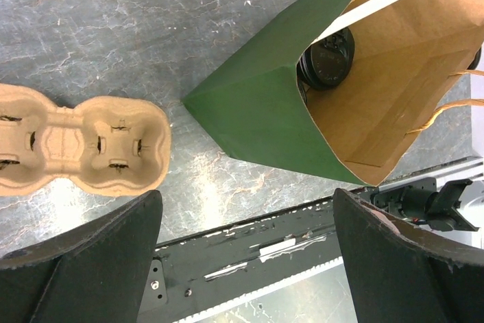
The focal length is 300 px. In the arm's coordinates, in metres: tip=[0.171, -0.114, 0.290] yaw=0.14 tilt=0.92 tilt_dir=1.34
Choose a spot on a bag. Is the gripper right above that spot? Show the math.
Bag: pixel (341, 139)
Where the gripper would land: (169, 168)
Offset right in the picture ~ 0.148 m
Offset up in the picture ~ 0.031 m
Picture right, in the arm's axes = (cos(yaw), sin(yaw)) = (cos(0.14), sin(0.14)) = (0.990, 0.140)
Picture up, in the arm's axes = (-sin(yaw), cos(yaw)) = (-0.140, 0.990)
Move = offset right * picture right + offset up * picture up = 0.148 * (0.990, 0.140) + 0.031 * (-0.140, 0.990) = (0.142, 0.051) m
New position = tip + move = (0.171, -0.114) + (0.142, 0.051) = (0.313, -0.063) m
Length of the move = sqrt(0.142**2 + 0.051**2) = 0.151 m
Lined up (within 0.02 m)? 0.151 >= 0.02, so no
